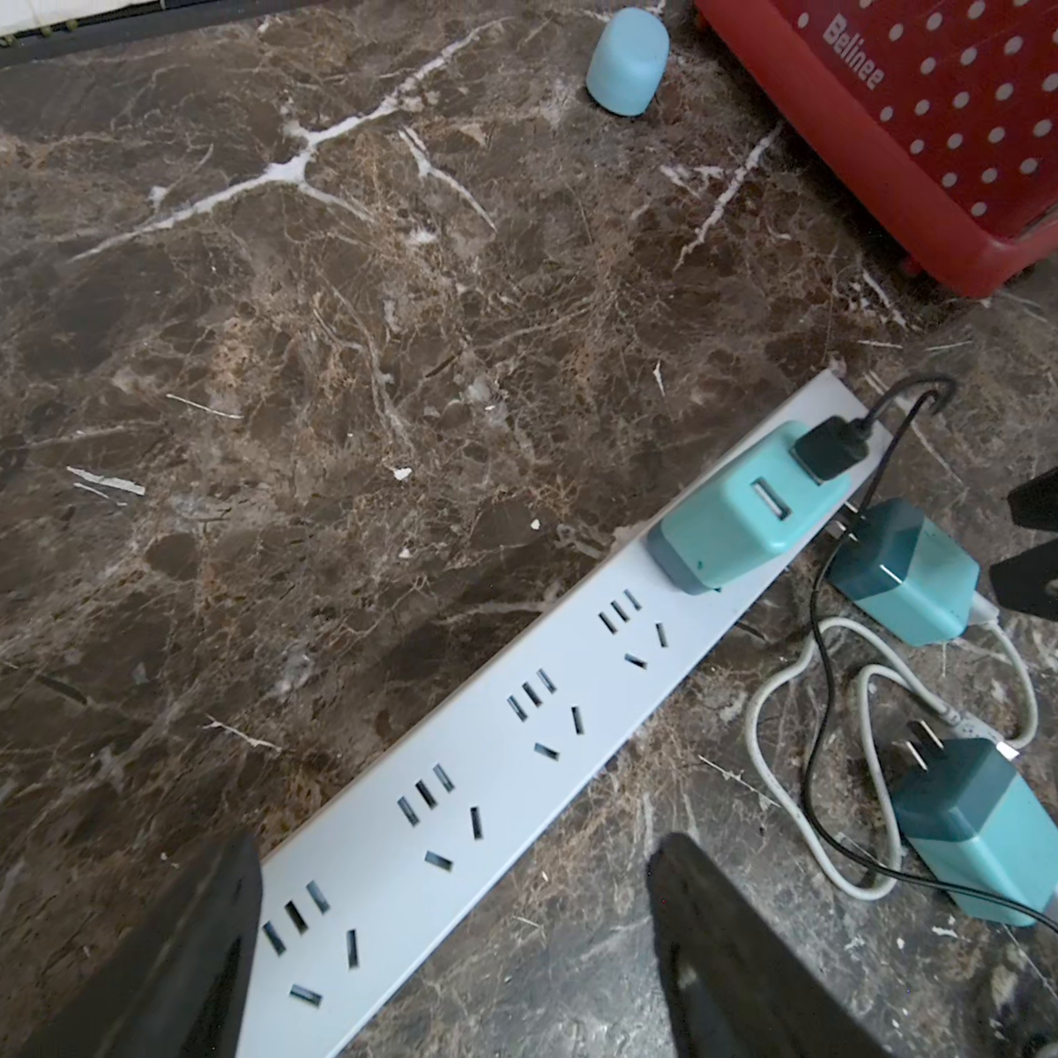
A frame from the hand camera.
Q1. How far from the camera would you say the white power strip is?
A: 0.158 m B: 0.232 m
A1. A: 0.158 m

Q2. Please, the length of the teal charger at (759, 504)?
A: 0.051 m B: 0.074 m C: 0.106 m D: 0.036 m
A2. A: 0.051 m

